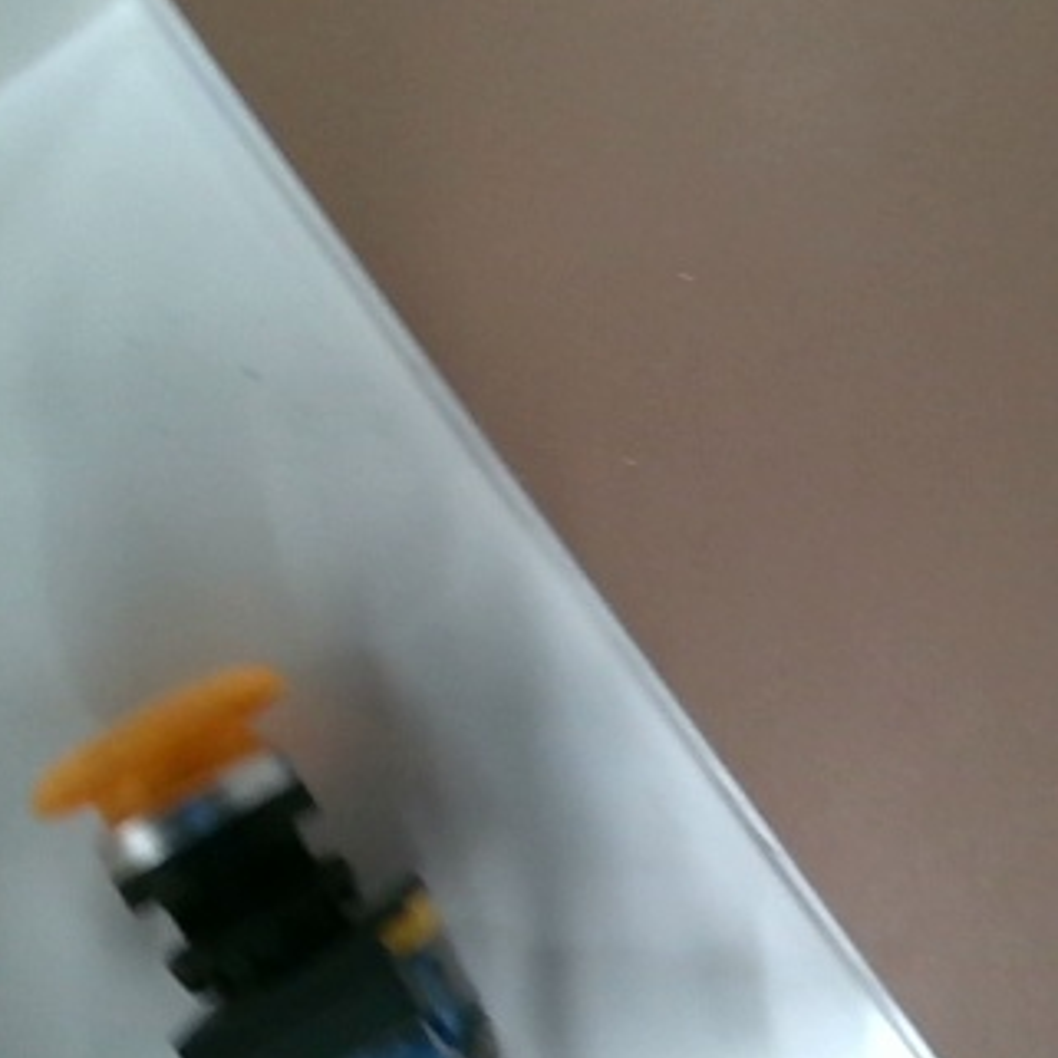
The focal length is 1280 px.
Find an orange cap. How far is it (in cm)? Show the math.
Pixel: (196, 733)
Opposite edges: (50, 816), (280, 688)
Apparent size = sqrt((280 - 50)^2 + (816 - 688)^2) = 263 px
Actual size ≈ 3.7 cm
Distance = focal length * actual size / apparent size = 1280 * 3.7 / 263 = 18.0 cm
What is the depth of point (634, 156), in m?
0.419
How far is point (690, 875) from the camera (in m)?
0.206
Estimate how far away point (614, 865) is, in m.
0.206
